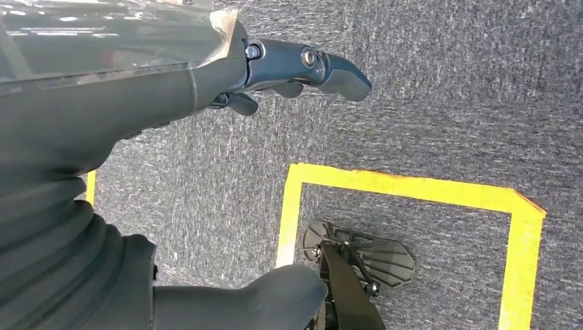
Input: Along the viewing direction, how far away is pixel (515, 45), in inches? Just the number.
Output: 17.8
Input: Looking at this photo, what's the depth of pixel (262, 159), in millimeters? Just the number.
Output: 616
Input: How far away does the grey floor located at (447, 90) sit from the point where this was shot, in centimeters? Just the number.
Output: 48.7
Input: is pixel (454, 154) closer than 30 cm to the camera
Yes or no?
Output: no
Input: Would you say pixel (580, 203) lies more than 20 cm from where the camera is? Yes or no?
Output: yes
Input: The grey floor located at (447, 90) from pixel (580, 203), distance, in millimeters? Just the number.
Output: 249
